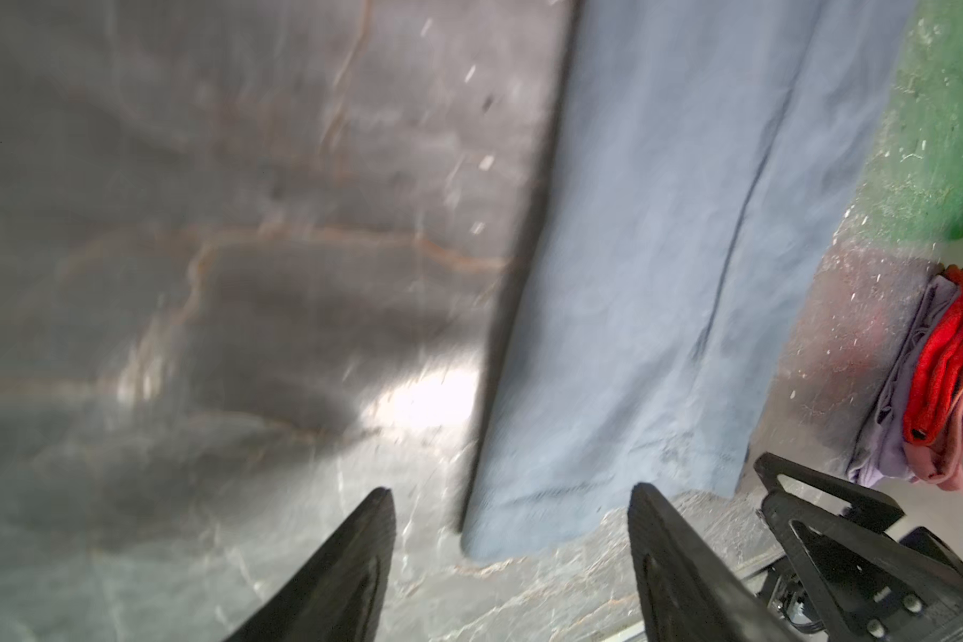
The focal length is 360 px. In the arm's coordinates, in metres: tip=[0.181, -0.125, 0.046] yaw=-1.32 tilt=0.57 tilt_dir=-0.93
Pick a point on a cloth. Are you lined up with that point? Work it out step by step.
Cloth: pixel (725, 101)
Where the gripper would land: (454, 436)
Gap right in the picture: about 0.112 m
Gap up in the picture: about 0.110 m
Picture right, in the arm's axes = (cos(yaw), sin(yaw)) = (cos(-1.32), sin(-1.32)) = (0.248, -0.969)
Picture up, in the arm's axes = (-sin(yaw), cos(yaw)) = (0.969, 0.248)
Move = gap right * picture right + gap up * picture up = 0.112 * (0.248, -0.969) + 0.110 * (0.969, 0.248) = (0.134, -0.081) m
New position = tip + move = (0.181, -0.125) + (0.134, -0.081) = (0.315, -0.206) m
Distance to move = sqrt(0.134^2 + (-0.081)^2) = 0.157 m
Lined up (within 0.02 m)? 0.157 >= 0.02, so no
